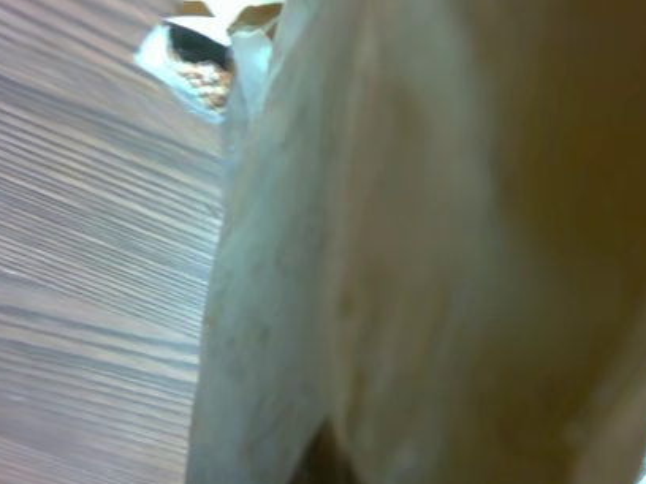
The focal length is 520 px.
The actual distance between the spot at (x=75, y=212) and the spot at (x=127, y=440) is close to one hundred thirty-four millimetres.
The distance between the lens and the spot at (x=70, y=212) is two hundred thirteen millimetres.
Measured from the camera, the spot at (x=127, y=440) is two hundred eighty-one millimetres away.
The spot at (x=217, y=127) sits one hundred eighty millimetres from the camera.
